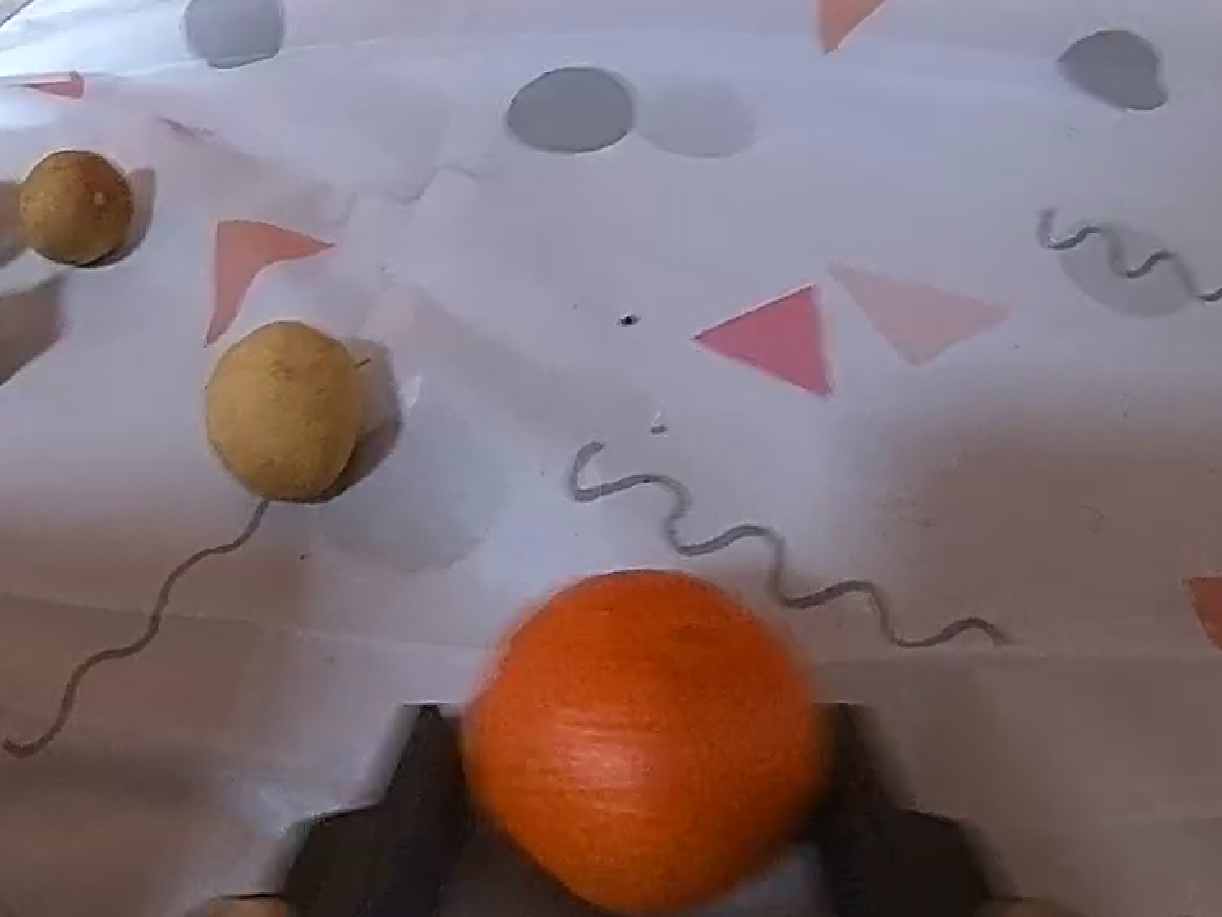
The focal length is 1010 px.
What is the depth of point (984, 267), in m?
0.188
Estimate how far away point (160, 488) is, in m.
0.155
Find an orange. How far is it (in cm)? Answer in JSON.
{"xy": [639, 733], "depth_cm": 9.6}
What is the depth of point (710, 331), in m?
0.177
